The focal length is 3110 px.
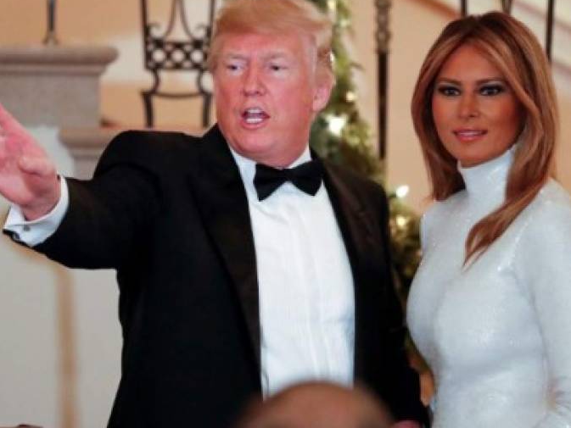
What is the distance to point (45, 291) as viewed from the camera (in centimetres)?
853

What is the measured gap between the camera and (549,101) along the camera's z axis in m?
5.17

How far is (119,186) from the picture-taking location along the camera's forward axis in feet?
16.9

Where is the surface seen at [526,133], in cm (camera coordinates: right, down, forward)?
(40, -13, 521)

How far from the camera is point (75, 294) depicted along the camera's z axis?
8.56m

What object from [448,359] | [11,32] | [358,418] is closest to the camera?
[358,418]

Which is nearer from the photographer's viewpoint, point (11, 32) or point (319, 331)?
point (319, 331)

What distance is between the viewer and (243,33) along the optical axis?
17.6 ft

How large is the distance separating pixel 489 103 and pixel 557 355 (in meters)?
0.52

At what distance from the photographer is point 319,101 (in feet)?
18.2

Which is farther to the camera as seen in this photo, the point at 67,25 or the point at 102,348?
the point at 67,25

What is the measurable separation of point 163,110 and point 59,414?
3.59m

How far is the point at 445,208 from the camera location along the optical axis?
5.44 meters

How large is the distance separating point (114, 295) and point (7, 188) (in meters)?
3.98

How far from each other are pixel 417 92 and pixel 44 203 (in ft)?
2.89

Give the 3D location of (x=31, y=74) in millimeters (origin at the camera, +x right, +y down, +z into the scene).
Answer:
(-709, -392, 8717)

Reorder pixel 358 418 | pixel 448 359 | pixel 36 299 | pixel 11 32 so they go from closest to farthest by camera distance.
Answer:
pixel 358 418
pixel 448 359
pixel 36 299
pixel 11 32

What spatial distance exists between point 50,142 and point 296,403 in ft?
18.6

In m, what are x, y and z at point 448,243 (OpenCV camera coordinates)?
(0.28, 0.05, 5.25)

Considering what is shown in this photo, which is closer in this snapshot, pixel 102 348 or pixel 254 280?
pixel 254 280

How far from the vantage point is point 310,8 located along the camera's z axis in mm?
5516

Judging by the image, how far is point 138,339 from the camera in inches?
203

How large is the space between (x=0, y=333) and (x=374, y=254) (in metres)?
3.21
